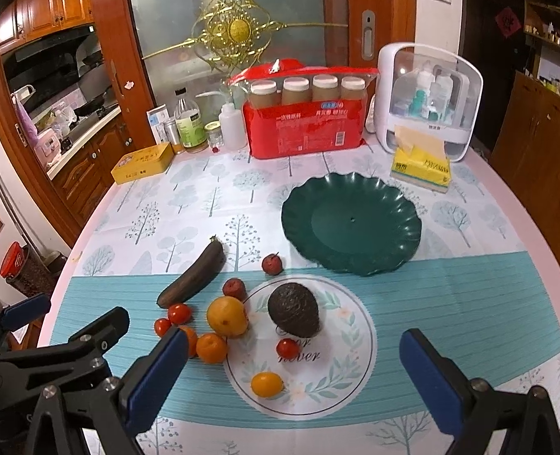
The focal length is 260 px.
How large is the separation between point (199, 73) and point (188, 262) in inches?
22.63

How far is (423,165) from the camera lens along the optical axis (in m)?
0.457

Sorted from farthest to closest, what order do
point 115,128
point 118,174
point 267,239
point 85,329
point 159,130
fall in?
1. point 115,128
2. point 159,130
3. point 118,174
4. point 267,239
5. point 85,329

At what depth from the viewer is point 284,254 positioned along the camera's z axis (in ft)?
1.300

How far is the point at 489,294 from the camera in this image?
0.294 m

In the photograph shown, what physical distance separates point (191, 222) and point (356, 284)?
1.068 feet

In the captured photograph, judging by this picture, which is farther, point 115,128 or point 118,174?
point 115,128

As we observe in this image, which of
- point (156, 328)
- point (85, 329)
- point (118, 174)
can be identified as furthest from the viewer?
point (118, 174)

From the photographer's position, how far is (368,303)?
32.2cm

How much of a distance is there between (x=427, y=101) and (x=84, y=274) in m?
0.873

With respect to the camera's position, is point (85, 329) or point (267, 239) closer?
point (85, 329)

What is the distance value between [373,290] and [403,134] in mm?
362

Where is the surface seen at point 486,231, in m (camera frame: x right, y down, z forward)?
(0.411, -0.006, 0.384)

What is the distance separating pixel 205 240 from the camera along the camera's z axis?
436mm

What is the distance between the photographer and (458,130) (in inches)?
18.56

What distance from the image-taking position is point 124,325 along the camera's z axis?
0.429 feet

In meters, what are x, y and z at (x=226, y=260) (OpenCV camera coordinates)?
(-0.087, 0.052, 0.400)

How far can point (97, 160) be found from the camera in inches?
52.03

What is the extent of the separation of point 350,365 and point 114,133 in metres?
1.992

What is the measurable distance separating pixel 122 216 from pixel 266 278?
0.406 m

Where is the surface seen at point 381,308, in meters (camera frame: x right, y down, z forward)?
(0.139, 0.109, 0.313)

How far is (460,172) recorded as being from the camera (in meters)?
0.522

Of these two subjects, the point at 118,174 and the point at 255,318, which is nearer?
the point at 255,318
